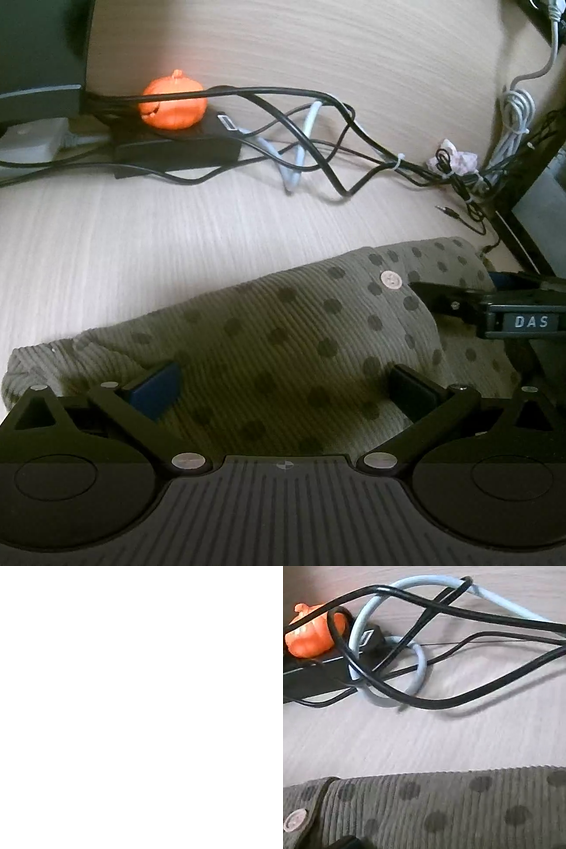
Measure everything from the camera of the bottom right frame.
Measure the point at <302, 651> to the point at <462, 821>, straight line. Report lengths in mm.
241 mm
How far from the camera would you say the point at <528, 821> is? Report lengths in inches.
4.2 in
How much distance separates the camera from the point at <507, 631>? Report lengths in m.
0.266 m
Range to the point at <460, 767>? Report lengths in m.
0.198 m
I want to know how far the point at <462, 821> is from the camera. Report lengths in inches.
4.5 in
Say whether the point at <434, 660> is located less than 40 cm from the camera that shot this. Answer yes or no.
yes
